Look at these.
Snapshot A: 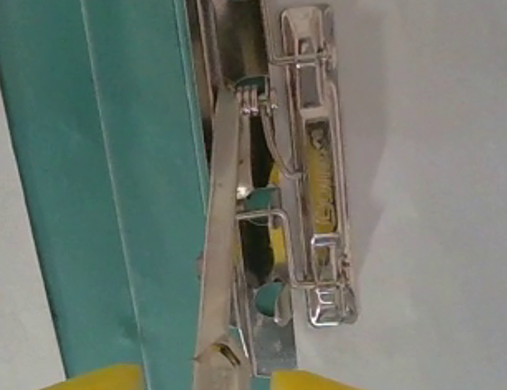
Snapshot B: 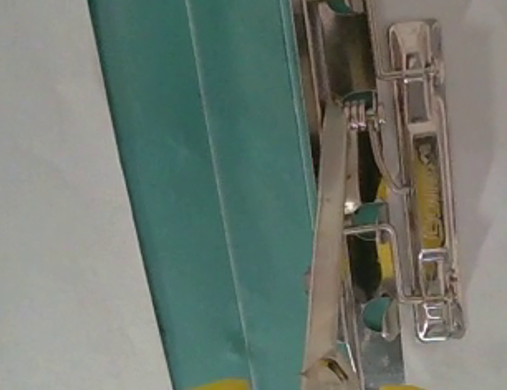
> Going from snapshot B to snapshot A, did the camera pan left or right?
right
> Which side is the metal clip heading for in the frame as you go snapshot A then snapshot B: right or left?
right
